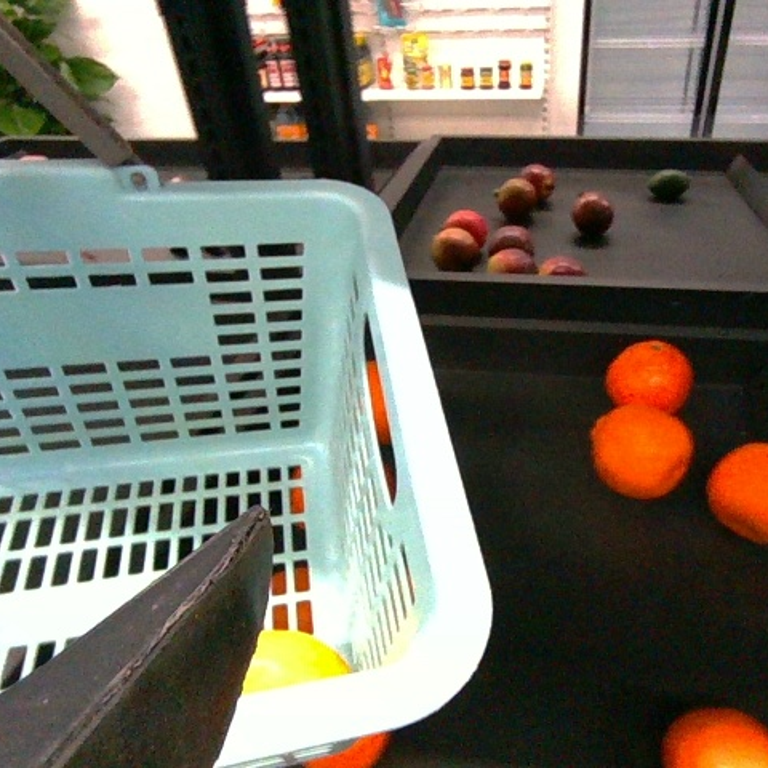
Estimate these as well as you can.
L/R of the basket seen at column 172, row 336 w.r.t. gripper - Left.
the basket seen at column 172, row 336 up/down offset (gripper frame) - Down 0.092 meters.
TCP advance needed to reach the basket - 0.268 meters.
